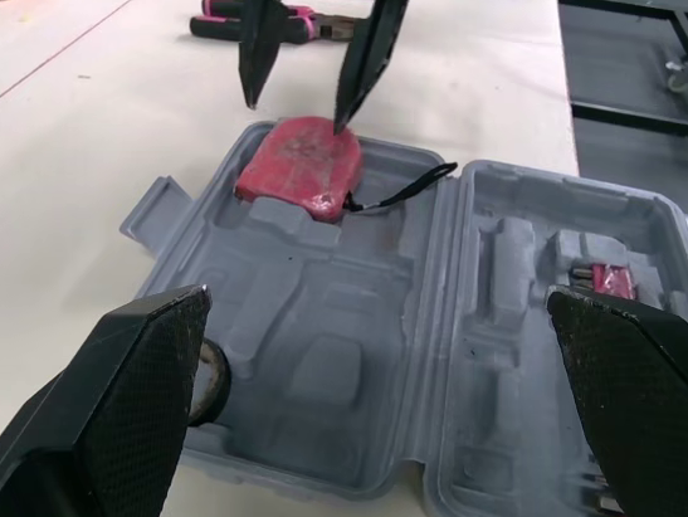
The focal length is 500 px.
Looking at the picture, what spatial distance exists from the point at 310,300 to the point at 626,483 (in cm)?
16.1

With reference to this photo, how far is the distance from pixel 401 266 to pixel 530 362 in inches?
2.82

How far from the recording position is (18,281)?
0.23 meters

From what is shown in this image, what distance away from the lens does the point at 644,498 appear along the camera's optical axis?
0.07 m

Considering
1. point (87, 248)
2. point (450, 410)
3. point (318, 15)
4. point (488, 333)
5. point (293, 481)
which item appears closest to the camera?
point (293, 481)

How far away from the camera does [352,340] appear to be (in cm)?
21.3

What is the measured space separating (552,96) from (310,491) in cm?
34.6

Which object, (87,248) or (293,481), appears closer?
(293,481)

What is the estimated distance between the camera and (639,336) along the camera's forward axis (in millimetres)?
74

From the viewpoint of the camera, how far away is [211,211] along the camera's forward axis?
0.25 meters

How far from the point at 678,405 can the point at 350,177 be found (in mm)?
216

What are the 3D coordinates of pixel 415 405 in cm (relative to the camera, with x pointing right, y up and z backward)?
(2.7, -5.6, -18.8)

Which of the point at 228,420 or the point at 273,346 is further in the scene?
the point at 273,346

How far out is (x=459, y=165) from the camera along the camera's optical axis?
12.26 inches

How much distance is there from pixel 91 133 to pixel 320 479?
259mm

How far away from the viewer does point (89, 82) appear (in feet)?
1.15

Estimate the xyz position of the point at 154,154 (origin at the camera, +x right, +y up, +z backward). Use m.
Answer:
(-0.116, 0.064, -0.300)

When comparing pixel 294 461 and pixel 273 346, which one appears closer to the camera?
pixel 294 461

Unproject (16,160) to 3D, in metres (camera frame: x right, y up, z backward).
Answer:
(-0.195, 0.059, -0.290)

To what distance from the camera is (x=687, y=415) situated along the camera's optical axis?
0.06m

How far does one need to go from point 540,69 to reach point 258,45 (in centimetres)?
27.1

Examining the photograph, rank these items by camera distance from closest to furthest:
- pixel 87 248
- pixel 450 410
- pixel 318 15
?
pixel 450 410 → pixel 87 248 → pixel 318 15

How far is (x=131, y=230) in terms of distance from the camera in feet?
0.72
